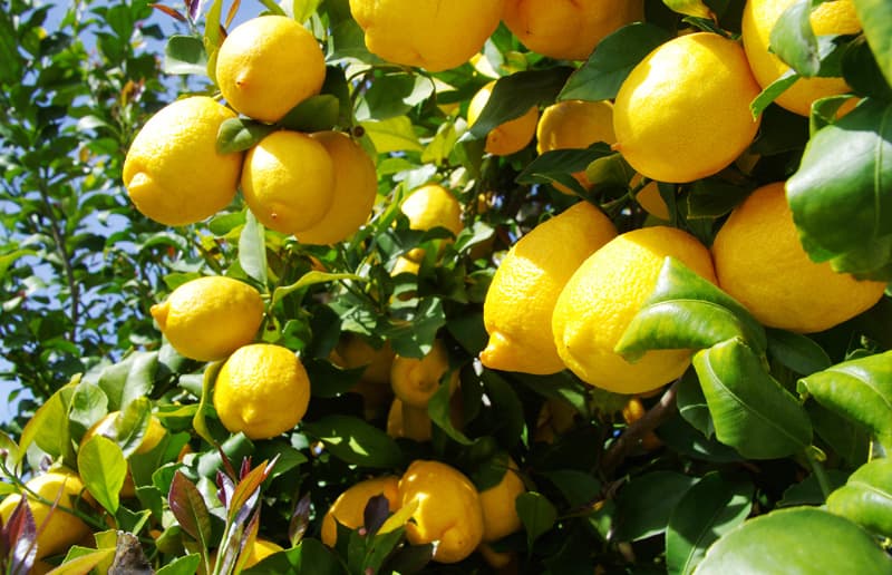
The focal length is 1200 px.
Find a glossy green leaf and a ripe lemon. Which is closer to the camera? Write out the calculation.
Glossy green leaf: at (687, 315), depth: about 45.0 cm
Ripe lemon: at (539, 289), depth: about 55.6 cm
Compare the depths: 45.0 < 55.6
Answer: glossy green leaf
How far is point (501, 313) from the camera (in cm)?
56.8
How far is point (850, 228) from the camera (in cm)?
40.6
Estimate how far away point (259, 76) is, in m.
0.61
